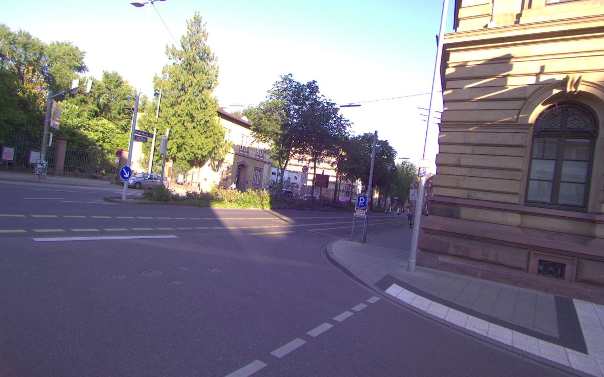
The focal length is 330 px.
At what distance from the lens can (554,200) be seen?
779cm

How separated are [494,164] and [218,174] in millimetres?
40280

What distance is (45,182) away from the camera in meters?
21.0

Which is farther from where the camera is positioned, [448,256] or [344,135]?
[344,135]

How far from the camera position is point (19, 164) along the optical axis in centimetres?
2671

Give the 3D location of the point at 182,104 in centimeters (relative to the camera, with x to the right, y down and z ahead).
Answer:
(-1277, -863, 3486)

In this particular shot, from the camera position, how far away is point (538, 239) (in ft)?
24.2

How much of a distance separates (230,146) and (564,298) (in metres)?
34.7

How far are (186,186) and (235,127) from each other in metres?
11.9

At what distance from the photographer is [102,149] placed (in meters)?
43.6

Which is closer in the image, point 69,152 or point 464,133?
point 464,133

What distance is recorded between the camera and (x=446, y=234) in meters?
8.23

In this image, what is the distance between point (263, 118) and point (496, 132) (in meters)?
16.5

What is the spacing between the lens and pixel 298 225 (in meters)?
16.2

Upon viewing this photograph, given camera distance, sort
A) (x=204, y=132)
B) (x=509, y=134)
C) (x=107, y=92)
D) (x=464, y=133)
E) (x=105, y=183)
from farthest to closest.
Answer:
(x=107, y=92)
(x=204, y=132)
(x=105, y=183)
(x=464, y=133)
(x=509, y=134)

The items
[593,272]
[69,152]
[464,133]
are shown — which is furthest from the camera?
[69,152]

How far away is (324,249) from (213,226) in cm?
396

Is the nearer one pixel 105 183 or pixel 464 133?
pixel 464 133

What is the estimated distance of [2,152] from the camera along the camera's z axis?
76.5 ft

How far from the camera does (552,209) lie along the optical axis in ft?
25.0

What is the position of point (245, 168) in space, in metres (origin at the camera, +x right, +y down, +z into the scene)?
(-8.78, -3.01, 50.14)

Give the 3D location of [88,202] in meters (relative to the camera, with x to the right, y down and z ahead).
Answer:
(-8.42, 0.52, 12.75)

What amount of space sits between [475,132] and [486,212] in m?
1.93
